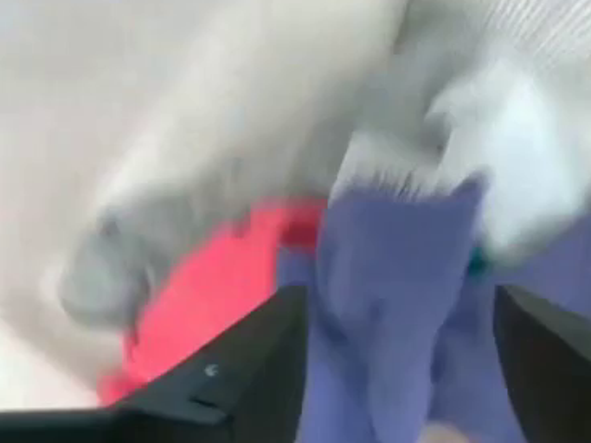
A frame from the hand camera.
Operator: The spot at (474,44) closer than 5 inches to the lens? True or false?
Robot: False.
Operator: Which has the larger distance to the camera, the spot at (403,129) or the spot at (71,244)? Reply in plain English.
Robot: Of the spot at (403,129) and the spot at (71,244), the one farther from the camera is the spot at (71,244).
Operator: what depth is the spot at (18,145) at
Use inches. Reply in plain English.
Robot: From the viewpoint of this photo, the spot at (18,145) is 11.9 inches away.
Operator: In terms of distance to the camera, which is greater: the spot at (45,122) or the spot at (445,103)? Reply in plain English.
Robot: Between the spot at (45,122) and the spot at (445,103), the more distant from the lens is the spot at (45,122).
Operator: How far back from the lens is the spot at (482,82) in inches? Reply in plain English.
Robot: Along the camera's viewing axis, the spot at (482,82) is 9.8 inches out.
